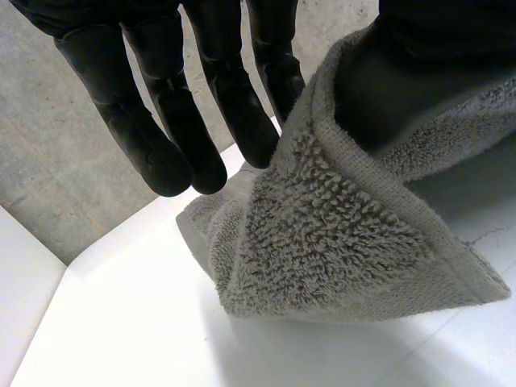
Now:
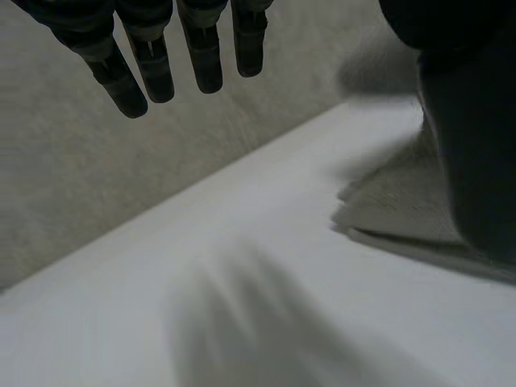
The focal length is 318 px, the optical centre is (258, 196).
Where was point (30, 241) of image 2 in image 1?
[101, 201]
